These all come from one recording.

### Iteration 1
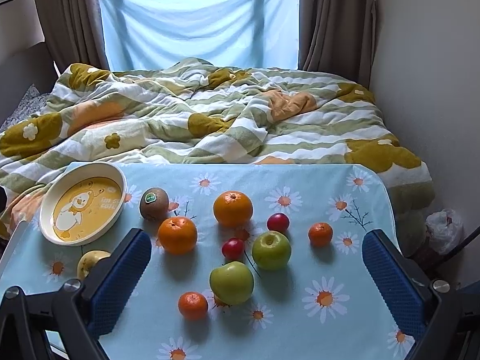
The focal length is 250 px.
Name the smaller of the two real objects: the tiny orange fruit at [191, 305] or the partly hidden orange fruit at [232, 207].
The tiny orange fruit.
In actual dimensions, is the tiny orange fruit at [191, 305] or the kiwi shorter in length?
The tiny orange fruit.
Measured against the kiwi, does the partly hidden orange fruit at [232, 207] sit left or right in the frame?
Right.

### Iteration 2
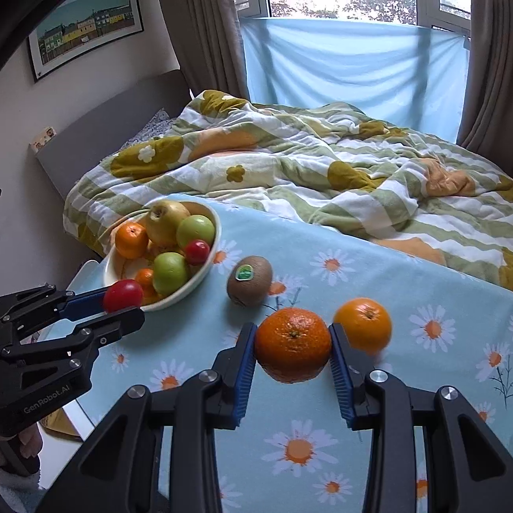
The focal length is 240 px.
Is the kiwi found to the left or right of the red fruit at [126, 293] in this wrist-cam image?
Right.
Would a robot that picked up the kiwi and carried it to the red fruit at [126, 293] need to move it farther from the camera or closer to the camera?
Closer.
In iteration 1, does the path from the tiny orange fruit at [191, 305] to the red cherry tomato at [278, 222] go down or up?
Up.
